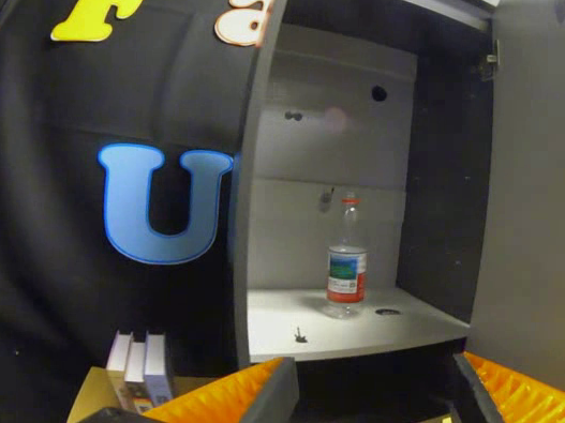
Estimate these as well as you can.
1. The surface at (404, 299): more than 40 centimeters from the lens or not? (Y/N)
Y
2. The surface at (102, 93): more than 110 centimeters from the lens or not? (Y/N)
N
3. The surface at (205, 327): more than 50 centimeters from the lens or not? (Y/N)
Y
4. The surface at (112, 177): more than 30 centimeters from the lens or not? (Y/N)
Y
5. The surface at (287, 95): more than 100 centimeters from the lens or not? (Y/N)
N
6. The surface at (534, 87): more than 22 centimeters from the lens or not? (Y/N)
Y
